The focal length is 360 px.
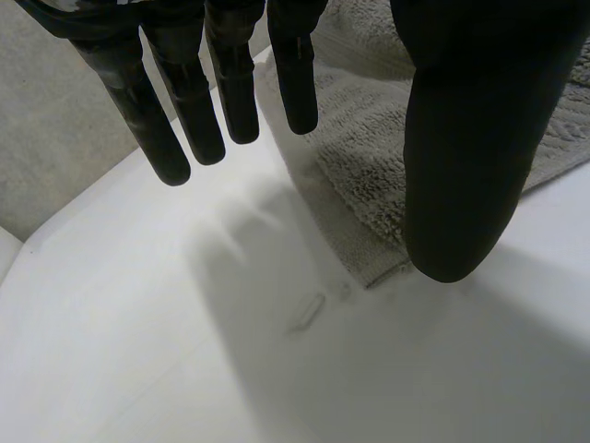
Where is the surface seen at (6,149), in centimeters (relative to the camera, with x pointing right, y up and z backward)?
(-42.8, 11.2, -53.0)

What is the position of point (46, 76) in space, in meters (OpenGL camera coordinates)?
(-0.363, 0.216, -0.522)

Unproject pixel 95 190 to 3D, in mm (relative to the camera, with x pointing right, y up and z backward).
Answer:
(-303, 52, -544)

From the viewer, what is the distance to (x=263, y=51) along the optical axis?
2.060 ft

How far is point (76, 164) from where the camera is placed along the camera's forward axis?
0.57 m

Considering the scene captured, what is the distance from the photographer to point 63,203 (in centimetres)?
58.2

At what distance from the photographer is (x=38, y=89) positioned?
0.52 meters

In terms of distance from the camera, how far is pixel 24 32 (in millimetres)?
496

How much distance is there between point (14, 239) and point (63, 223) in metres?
0.12

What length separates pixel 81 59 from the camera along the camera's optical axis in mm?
533

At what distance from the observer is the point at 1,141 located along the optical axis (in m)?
0.53

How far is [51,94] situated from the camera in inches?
20.90

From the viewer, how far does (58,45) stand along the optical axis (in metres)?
0.52

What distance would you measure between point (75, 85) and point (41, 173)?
0.15m
